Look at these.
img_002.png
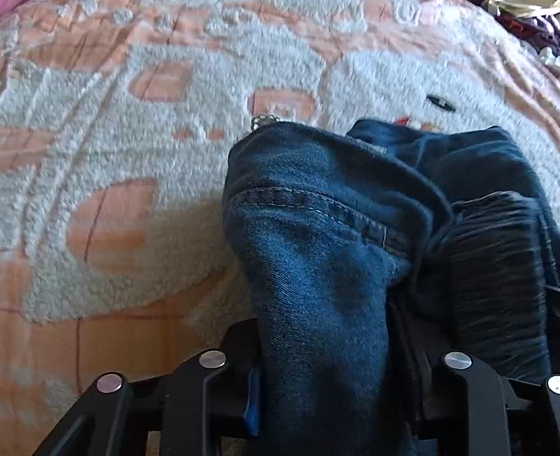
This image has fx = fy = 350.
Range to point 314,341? 0.088 metres
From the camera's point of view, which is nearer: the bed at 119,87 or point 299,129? Point 299,129
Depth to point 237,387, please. 0.077 metres
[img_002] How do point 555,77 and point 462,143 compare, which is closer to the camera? Point 462,143
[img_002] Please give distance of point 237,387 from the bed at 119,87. 0.226 metres
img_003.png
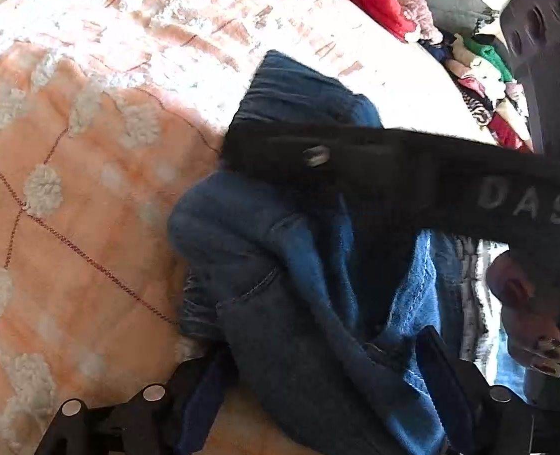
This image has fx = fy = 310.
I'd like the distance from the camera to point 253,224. 0.091 metres
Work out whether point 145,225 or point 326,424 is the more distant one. Point 145,225
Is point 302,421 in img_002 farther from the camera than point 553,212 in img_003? Yes
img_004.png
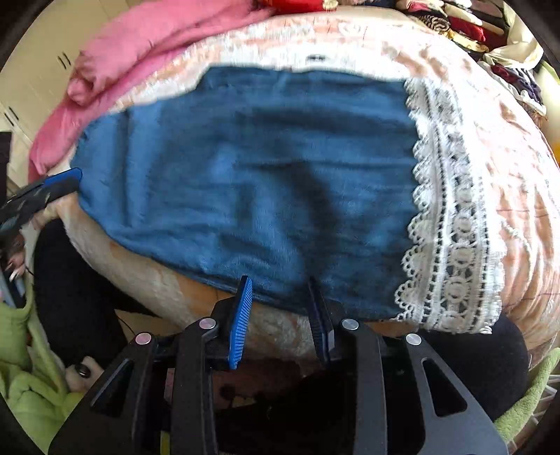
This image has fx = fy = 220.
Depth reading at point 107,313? 0.265 metres
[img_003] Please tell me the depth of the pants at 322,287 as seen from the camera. 0.085 metres
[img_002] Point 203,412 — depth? 0.064 metres
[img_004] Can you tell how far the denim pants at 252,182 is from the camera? 0.144 metres
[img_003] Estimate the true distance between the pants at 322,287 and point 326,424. 0.047 metres
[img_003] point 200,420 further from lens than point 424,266 No
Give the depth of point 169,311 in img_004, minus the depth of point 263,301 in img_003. 0.084 metres
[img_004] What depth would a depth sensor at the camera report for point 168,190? 0.164 metres
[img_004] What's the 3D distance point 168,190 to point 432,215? 0.197 metres
